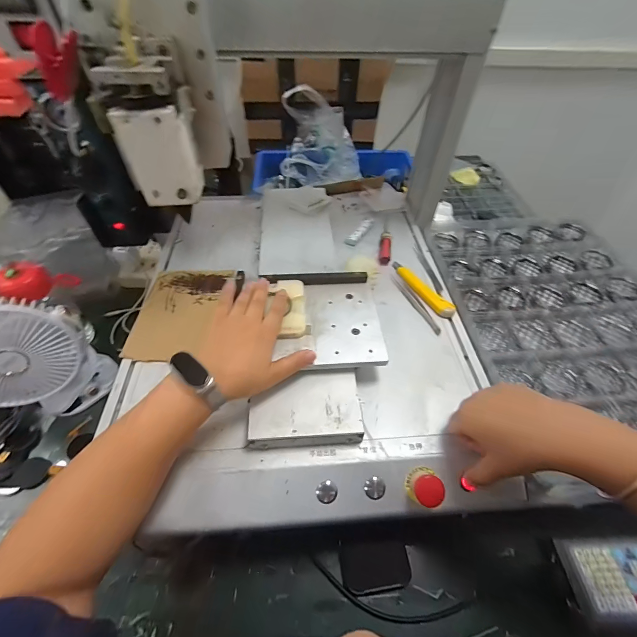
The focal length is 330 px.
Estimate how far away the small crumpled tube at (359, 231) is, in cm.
59.6
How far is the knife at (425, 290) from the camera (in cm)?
50.0
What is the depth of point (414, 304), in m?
0.476
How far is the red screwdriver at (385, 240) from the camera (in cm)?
57.2
